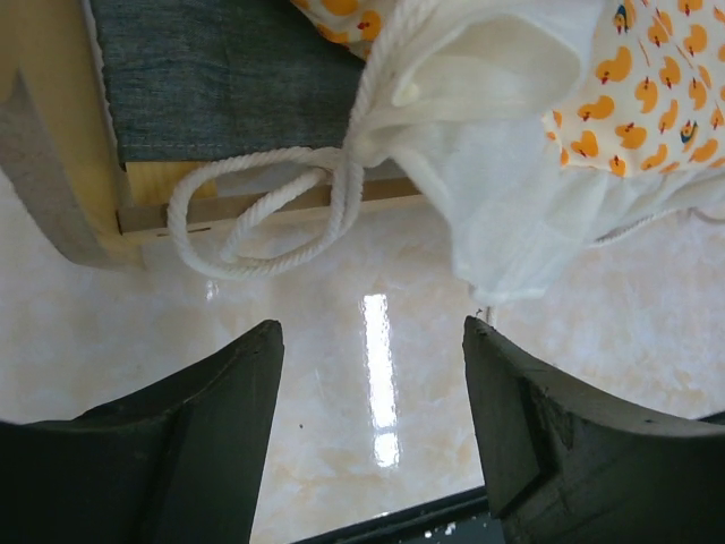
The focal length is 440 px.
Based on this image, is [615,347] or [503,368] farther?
[615,347]

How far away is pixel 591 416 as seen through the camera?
0.222ft

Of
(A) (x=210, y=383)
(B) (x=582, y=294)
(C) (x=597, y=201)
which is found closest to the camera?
(A) (x=210, y=383)

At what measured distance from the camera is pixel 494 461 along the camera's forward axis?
109 mm

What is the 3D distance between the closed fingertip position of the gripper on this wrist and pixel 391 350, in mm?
160

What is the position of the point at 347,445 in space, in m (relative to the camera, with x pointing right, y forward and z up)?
(-0.014, 0.291, -0.114)

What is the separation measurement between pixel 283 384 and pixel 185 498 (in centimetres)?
20.6

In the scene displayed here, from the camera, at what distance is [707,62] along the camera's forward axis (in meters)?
0.244

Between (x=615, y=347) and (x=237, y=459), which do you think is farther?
(x=615, y=347)

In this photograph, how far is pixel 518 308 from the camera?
1.138ft

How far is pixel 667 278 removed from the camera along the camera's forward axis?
0.418 m

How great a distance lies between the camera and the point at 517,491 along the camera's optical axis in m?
0.092

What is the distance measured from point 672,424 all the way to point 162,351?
0.246 meters

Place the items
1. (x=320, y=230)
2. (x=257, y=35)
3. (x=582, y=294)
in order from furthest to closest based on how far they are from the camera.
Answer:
(x=582, y=294)
(x=320, y=230)
(x=257, y=35)

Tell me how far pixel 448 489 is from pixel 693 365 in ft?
0.957

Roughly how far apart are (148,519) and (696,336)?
20.16 inches

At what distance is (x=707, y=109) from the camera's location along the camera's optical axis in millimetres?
241

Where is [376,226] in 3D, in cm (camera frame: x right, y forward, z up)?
(0.6, 30.1, 3.2)

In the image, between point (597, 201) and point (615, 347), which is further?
point (615, 347)

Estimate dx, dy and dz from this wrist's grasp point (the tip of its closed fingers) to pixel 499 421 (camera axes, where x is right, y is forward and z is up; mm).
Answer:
(30, -45, -16)

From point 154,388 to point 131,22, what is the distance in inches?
6.22

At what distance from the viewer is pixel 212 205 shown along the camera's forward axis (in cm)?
15.9

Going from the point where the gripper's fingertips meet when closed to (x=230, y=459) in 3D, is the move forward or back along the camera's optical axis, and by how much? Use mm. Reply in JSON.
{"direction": "back", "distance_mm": 54}

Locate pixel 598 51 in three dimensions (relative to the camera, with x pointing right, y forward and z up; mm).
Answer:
(107, 204, 103)

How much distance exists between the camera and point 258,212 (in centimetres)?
15.5

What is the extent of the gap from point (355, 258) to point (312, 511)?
165 mm

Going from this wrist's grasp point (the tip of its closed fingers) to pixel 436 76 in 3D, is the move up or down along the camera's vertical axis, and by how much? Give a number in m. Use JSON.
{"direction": "up", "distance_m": 0.078}
